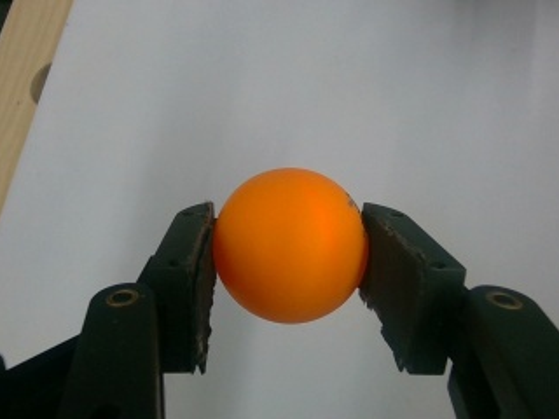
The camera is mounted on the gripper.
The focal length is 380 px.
The extra depth of the point at (142, 25) over the point at (498, 102) is 66 mm.
From the lens, the point at (420, 42) is about 298 mm away.
The distance from the camera to the point at (131, 267) is 284 mm.
The point at (46, 217) lies at roughly 307 mm from the camera.
Judging by eye, the point at (180, 402) is 255 mm from the camera.
Relative to the camera, the point at (248, 112) sits at a depth of 304 mm.
